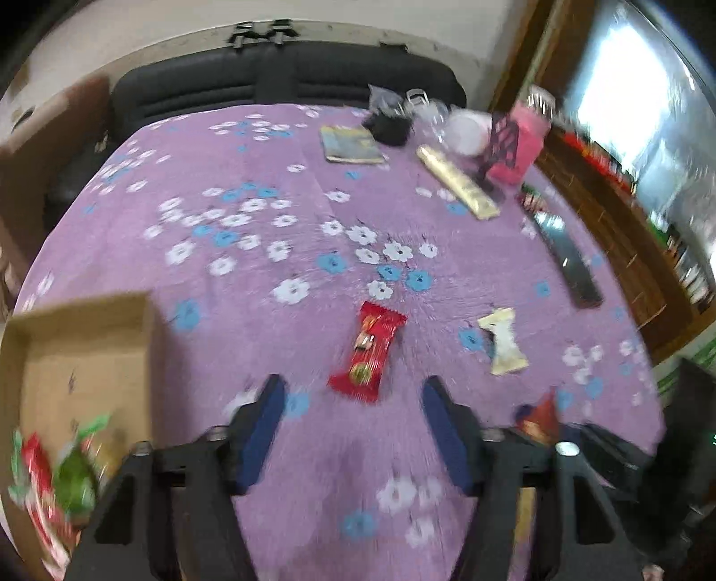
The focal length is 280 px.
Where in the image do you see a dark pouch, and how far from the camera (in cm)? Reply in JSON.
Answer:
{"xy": [389, 128], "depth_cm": 35.4}

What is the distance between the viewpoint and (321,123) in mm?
385

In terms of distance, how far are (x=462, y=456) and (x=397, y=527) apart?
11.6cm

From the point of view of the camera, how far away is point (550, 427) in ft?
0.440

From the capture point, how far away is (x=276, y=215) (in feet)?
0.813

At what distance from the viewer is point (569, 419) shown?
0.184 meters

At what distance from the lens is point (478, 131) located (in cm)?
34.4

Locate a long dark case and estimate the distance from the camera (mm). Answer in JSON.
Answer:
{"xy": [566, 259], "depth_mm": 294}

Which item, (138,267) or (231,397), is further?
(138,267)

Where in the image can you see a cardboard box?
(85, 358)

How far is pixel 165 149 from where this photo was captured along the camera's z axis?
300 millimetres

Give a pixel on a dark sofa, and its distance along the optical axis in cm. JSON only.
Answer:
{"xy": [287, 85], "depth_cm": 88.5}

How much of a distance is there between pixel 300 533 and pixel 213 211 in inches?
11.23

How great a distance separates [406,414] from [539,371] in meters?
0.141

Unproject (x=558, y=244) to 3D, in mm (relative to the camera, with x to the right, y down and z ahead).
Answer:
(294, -91, 307)

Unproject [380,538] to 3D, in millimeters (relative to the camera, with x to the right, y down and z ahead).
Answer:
(16, 143, 126)

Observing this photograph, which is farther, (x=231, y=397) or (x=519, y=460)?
(x=231, y=397)

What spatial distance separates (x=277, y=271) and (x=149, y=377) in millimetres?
129

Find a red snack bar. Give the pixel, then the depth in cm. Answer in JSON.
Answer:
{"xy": [369, 355], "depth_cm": 17.6}

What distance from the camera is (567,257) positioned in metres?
0.297

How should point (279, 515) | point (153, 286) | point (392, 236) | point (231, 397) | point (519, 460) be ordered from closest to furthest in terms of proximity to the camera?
point (519, 460)
point (279, 515)
point (231, 397)
point (153, 286)
point (392, 236)

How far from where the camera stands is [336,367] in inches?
7.21

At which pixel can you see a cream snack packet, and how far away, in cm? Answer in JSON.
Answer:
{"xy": [504, 342], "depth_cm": 20.2}
